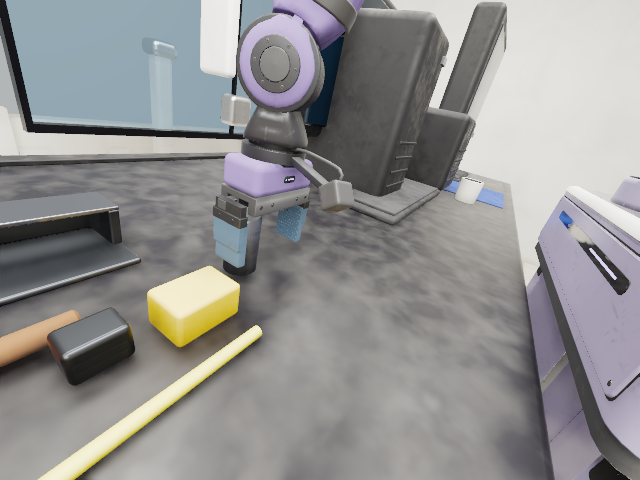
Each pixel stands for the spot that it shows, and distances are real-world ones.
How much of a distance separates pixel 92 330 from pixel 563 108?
339.0cm

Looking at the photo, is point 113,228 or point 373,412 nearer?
point 373,412

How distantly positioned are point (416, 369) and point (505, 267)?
0.417 meters

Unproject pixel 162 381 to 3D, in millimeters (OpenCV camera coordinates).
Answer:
(-125, 112, 219)

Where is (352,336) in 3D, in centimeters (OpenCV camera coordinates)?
(3.6, 10.7, 30.6)

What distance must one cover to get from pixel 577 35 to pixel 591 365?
127.75 inches

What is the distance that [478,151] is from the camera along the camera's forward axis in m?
2.815

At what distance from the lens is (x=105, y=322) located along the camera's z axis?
214 mm

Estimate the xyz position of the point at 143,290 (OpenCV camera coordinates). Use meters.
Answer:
(-0.193, 0.055, 0.302)

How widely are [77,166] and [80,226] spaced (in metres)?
0.322

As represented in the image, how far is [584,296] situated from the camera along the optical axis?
0.309 meters

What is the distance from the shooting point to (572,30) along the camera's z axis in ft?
7.388

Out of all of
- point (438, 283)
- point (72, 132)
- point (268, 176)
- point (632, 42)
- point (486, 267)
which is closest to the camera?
point (268, 176)

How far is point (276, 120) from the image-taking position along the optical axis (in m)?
0.263

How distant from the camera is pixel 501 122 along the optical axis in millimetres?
2654

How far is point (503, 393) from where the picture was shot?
27.9 centimetres

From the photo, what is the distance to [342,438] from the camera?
0.209 meters

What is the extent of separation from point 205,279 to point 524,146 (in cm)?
323.5

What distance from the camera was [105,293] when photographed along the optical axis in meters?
0.287

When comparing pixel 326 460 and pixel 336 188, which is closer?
pixel 326 460

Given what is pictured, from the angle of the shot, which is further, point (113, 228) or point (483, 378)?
point (113, 228)

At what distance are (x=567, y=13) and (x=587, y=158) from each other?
118.3cm

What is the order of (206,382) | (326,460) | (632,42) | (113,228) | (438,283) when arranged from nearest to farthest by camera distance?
1. (326,460)
2. (206,382)
3. (113,228)
4. (438,283)
5. (632,42)
